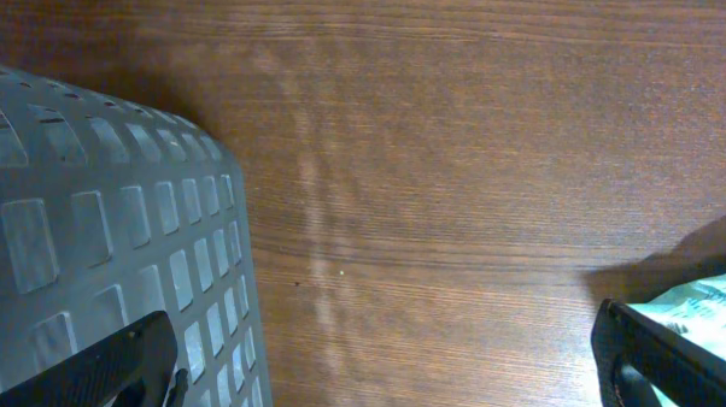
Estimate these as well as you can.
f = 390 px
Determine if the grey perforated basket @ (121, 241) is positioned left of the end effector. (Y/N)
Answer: Y
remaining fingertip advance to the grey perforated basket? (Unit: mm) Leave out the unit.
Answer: 54
